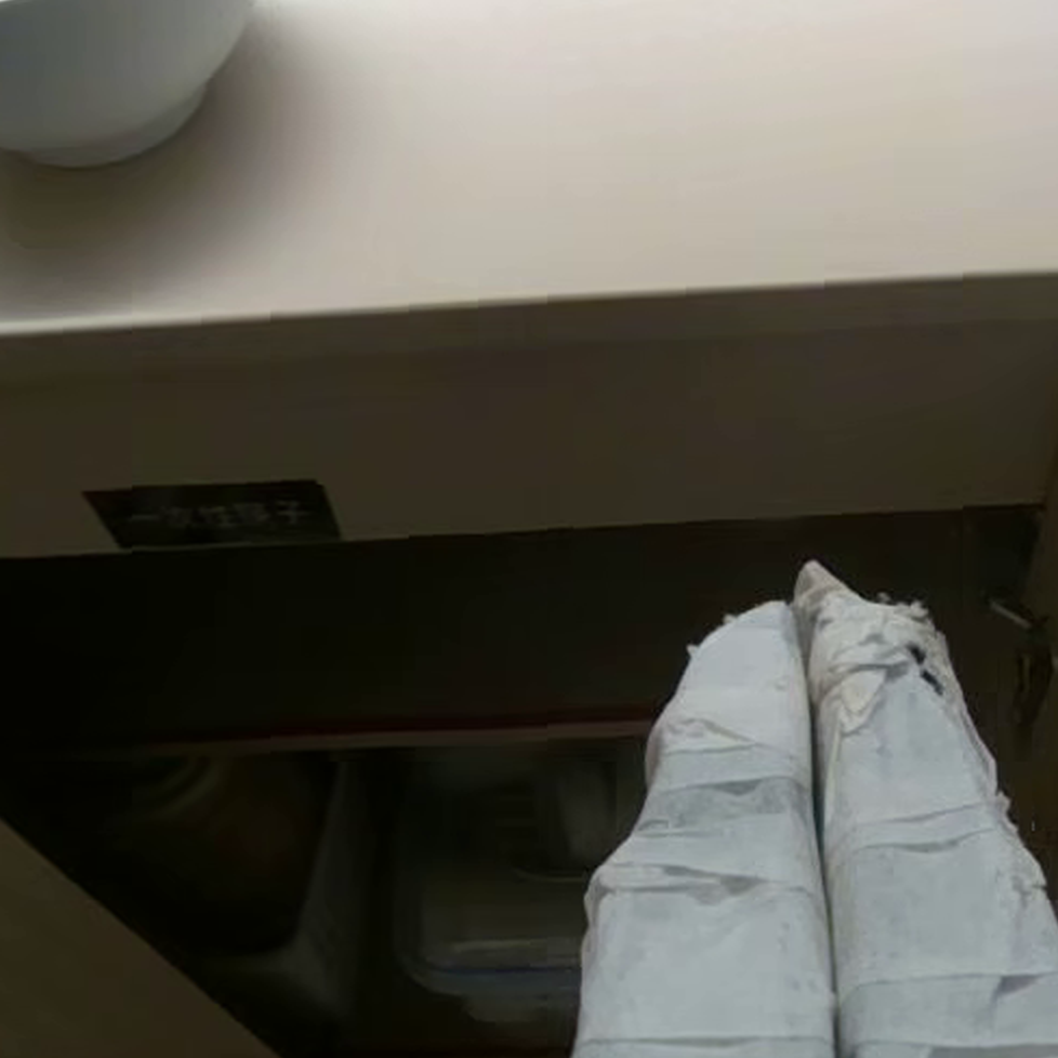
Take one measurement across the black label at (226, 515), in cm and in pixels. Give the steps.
Real size ≈ 6.4 cm
Endpoints: (99, 520), (332, 511)
Size in the image = √((332 − 99)² + (520 − 511)²) = 233 px
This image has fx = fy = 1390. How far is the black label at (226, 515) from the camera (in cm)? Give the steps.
Depth = focal length × real size / size in the image = 1390 × 6.4 / 233 = 38.2 cm
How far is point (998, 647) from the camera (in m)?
0.45
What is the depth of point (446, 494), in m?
0.38
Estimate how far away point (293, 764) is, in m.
0.84
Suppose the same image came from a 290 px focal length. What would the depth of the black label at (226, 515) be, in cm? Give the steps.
Depth = focal length × real size / size in the image = 290 × 6.4 / 233 = 8.0 cm
